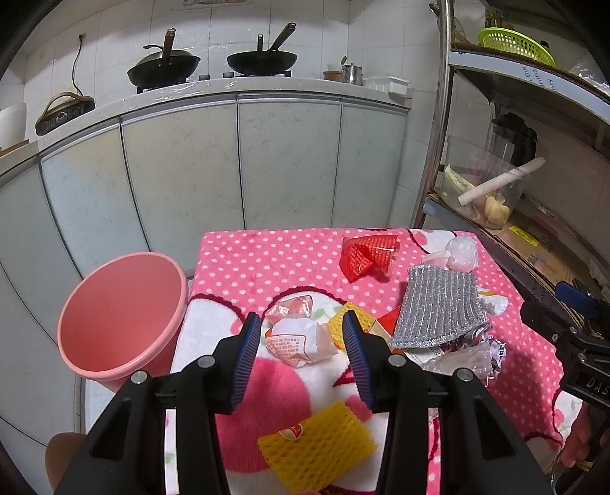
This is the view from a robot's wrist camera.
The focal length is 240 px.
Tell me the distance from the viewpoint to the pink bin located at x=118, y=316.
approx. 31.4 centimeters
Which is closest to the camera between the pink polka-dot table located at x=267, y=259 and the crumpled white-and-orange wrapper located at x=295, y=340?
the crumpled white-and-orange wrapper
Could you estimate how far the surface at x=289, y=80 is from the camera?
approx. 61.8 centimeters
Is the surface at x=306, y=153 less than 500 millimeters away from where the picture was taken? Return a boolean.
false
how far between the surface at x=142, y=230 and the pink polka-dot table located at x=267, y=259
approx. 67.3 centimeters
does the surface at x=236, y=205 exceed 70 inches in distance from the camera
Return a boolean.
false
